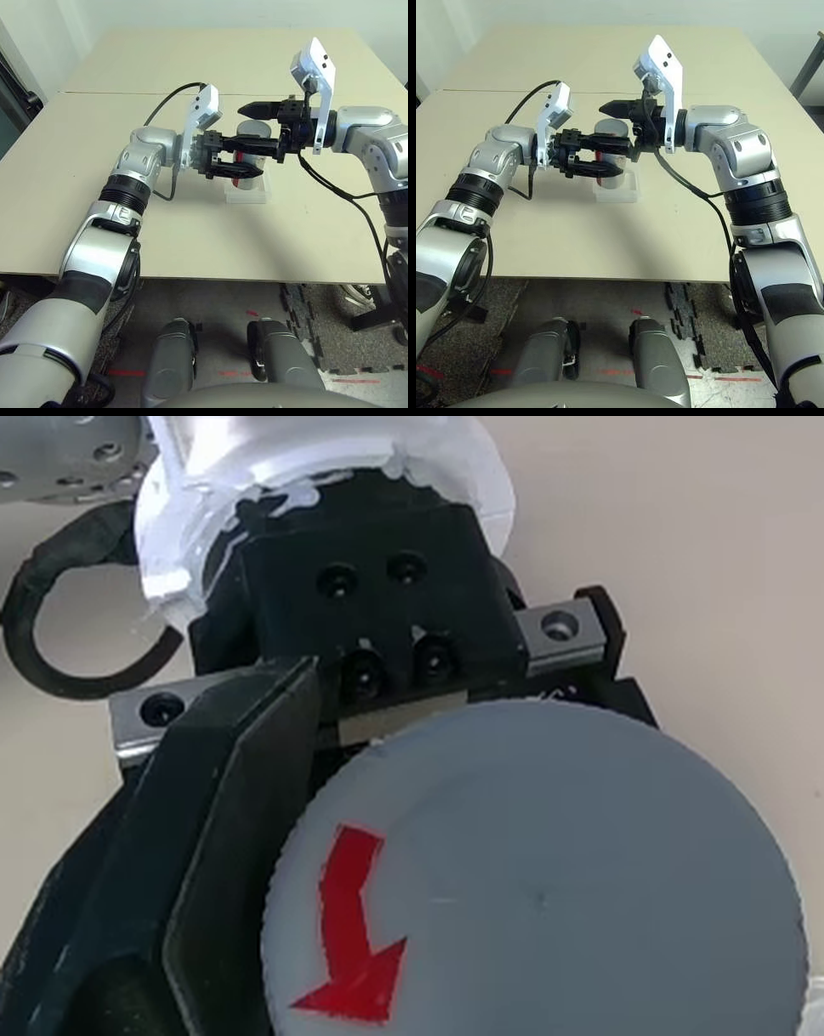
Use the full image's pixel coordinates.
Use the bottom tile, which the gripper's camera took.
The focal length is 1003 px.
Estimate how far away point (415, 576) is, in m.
0.158
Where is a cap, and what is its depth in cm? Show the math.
Position in the image: (536, 915)
Edges: (264, 973), (786, 862)
Span in the image = sqrt((786 - 264)^2 + (973 - 862)^2) = 534 px
True span: about 5.1 cm
Depth = focal length * true span / span in the image = 1003 * 5.1 / 534 = 9.6 cm
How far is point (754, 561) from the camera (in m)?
0.452
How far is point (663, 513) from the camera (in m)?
0.476
